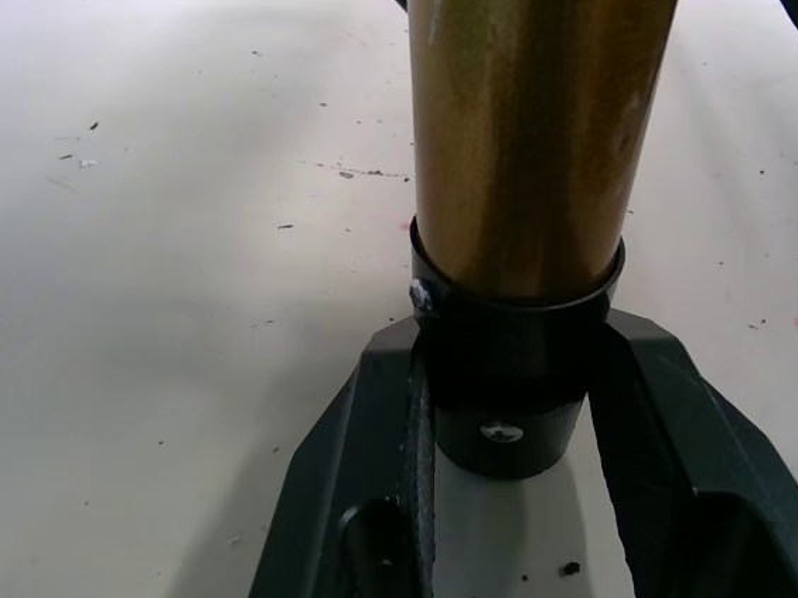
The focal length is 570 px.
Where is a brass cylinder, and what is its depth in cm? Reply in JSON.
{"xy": [539, 31], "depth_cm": 5.4}
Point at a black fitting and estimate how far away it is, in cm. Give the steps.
Position in the image: (511, 365)
Edge pixels: (418, 344), (595, 363)
Span in pixels = sqrt((595 - 418)^2 + (363 - 344)^2) = 178 px
Real span: about 2.6 cm
Distance = focal length * real span / span in pixels = 570 * 2.6 / 178 = 8.3 cm
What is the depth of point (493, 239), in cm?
6.7
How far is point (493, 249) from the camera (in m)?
0.068
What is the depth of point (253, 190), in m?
0.146
